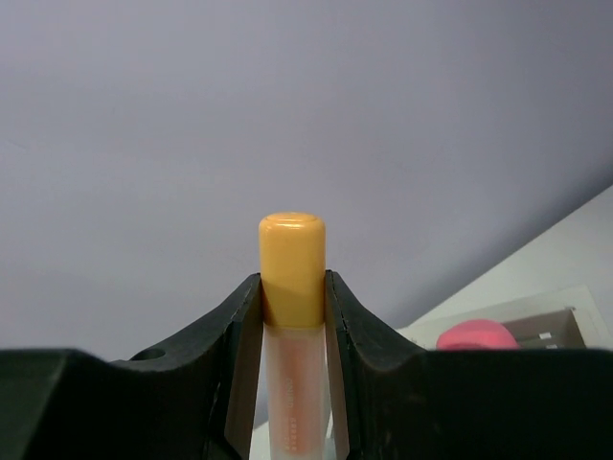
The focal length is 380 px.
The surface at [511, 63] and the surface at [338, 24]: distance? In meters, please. 0.179m
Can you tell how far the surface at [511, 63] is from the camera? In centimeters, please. 36.9cm
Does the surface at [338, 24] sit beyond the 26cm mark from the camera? yes
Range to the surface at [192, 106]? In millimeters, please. 340mm
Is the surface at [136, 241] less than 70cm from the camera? yes
